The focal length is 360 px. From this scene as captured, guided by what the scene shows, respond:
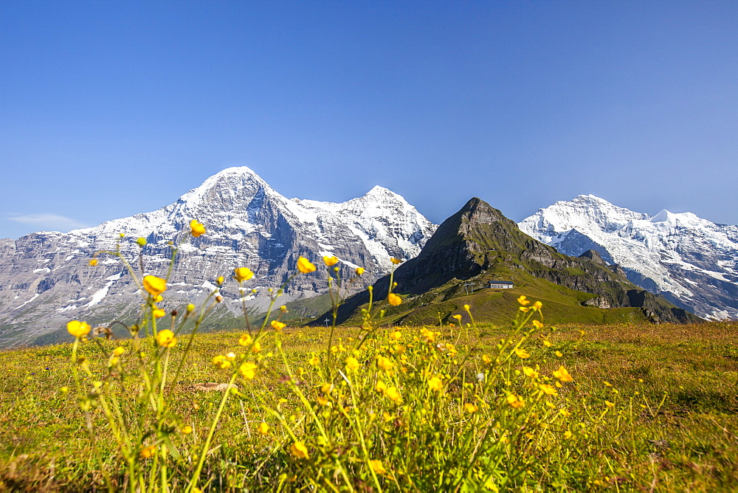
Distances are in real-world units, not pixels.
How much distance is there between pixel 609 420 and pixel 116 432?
543 cm

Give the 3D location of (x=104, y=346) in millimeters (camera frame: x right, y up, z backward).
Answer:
(-10320, -3901, -14117)

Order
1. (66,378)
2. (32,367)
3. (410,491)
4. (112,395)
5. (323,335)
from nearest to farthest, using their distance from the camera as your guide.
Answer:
(112,395) → (410,491) → (66,378) → (32,367) → (323,335)

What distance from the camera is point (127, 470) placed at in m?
2.52

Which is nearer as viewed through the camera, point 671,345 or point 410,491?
point 410,491

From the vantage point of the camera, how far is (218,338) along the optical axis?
16.9m

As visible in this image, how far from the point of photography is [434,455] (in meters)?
2.61

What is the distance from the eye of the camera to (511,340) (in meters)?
2.85

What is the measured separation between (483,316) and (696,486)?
69.3 m

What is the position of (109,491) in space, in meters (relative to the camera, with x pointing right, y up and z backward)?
(-1.22, -1.16, -1.71)

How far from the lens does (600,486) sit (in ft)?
9.91

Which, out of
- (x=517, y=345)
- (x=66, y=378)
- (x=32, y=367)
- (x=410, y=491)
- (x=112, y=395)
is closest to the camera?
(x=112, y=395)

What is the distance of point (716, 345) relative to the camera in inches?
420

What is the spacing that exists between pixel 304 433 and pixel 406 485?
1.06 meters

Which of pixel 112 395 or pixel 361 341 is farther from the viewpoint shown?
pixel 361 341

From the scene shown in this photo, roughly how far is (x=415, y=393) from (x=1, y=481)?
2.87 meters

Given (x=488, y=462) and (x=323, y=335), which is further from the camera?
(x=323, y=335)

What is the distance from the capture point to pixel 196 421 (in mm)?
5070

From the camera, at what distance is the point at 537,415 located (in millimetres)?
3389

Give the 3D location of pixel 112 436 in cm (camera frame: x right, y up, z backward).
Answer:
(-314, -232, -443)

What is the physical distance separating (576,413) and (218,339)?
15.4 meters

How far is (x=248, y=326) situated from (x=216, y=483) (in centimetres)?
167

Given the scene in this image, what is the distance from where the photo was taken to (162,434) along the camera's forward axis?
1774 mm
